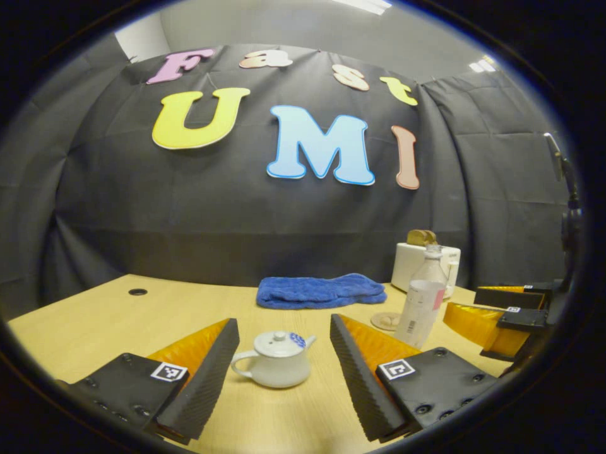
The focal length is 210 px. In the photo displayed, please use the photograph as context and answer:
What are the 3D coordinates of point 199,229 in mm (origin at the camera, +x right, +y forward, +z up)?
(-311, 552, -6)

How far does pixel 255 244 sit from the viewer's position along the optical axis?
59.5 centimetres

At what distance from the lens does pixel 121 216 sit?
474mm

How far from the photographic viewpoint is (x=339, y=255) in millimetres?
659

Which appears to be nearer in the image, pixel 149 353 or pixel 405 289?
pixel 149 353

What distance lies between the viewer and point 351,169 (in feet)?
2.13

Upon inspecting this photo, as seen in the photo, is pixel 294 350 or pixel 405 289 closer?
pixel 294 350

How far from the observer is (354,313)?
0.44 metres

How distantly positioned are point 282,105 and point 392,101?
535mm

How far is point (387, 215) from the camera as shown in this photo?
0.69 metres

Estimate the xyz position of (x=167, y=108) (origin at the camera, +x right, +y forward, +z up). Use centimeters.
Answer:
(-48.0, 49.2, 51.3)

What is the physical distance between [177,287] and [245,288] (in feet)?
0.71

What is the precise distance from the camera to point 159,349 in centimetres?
20.3

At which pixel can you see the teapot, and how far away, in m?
(273, 367), 0.176 m

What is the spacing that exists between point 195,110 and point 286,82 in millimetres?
375

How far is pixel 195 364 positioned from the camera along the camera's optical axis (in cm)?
6.6

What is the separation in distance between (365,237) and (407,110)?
0.74m

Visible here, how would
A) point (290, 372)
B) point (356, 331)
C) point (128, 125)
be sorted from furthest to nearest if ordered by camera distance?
point (128, 125)
point (290, 372)
point (356, 331)
